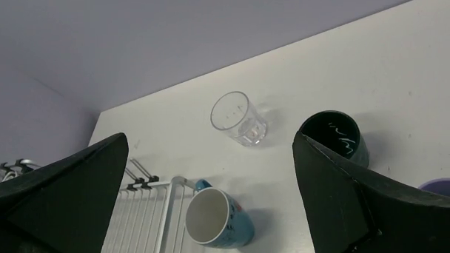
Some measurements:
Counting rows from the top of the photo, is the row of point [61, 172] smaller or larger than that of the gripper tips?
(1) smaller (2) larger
(2)
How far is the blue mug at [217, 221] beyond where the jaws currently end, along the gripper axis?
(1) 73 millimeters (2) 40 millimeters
(1)
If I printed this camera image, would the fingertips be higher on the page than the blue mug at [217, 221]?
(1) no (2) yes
(2)
